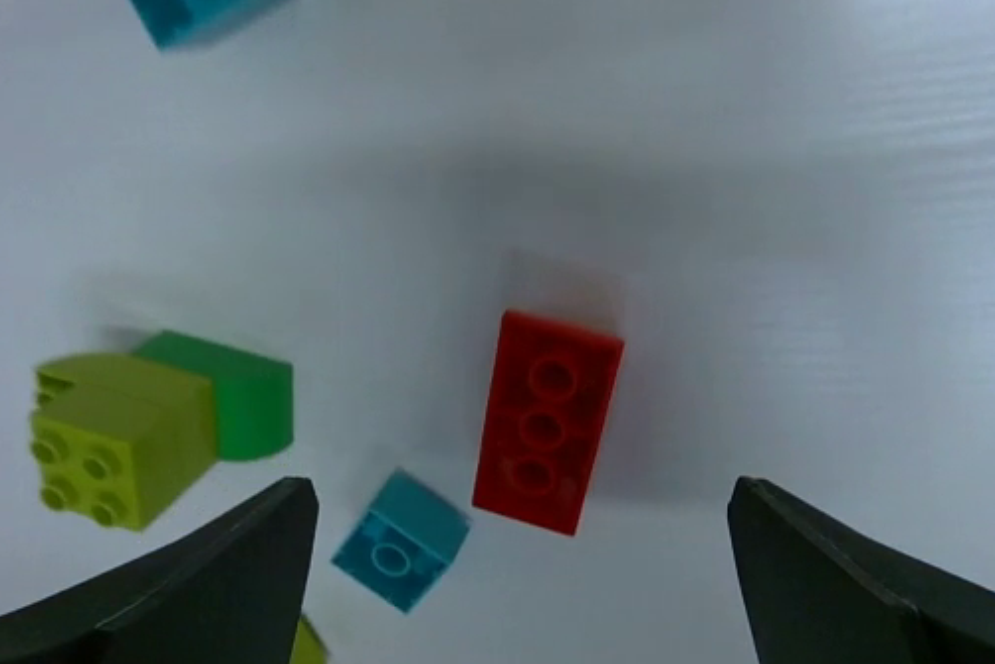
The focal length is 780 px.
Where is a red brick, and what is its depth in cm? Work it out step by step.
Location: (548, 419)
Endpoints: (486, 408), (601, 436)
Apparent size = sqrt((601 - 486)**2 + (436 - 408)**2) = 118 px
Physical size ~ 3.2 cm
Depth = focal length * physical size / apparent size = 780 * 3.2 / 118 = 21.2 cm
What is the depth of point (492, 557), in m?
0.27
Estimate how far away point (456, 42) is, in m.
0.19
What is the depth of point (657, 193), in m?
0.19
